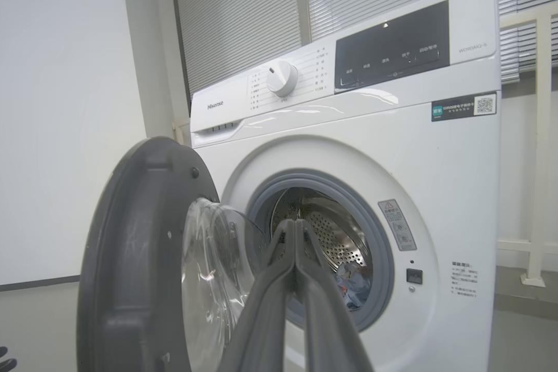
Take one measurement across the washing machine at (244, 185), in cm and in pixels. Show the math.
Physical span ≈ 40.7 cm
Opposite edges: (107, 186), (497, 185)
Span in pixels = √((497 - 107)² + (186 - 185)²) = 390 px
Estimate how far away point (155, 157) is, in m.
0.260
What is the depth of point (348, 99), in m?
0.366
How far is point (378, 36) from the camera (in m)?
0.329
